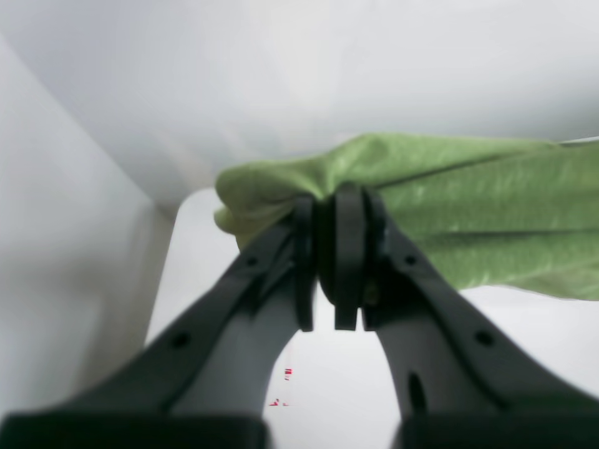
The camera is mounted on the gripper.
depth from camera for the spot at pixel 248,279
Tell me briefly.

Around 8.0 cm.

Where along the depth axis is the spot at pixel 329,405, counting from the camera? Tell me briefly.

Somewhere near 42.5 cm.

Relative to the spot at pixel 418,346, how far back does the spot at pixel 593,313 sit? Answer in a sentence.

Depth difference is 31.6 cm.

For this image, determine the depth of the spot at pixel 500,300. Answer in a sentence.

It's roughly 43.6 cm from the lens.

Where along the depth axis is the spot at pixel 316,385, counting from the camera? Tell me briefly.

About 44.5 cm.

